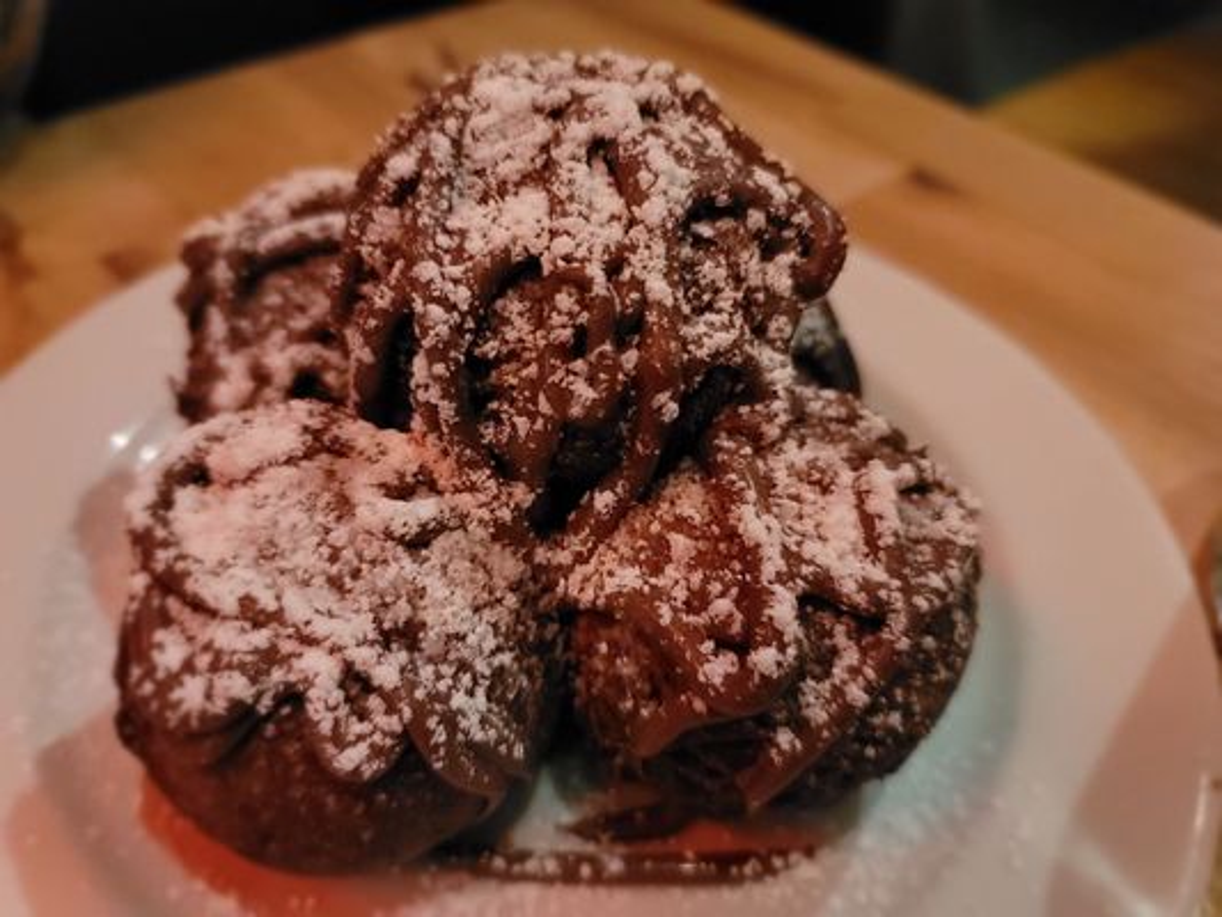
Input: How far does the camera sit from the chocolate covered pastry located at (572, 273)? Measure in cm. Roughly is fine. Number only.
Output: 28
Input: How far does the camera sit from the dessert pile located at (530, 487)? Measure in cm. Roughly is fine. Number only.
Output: 28
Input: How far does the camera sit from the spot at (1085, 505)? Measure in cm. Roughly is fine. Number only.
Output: 33
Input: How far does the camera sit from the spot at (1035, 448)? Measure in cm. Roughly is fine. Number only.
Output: 34
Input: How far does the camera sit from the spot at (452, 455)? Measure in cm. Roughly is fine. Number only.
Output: 28
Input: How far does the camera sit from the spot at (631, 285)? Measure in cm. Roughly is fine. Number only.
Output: 28
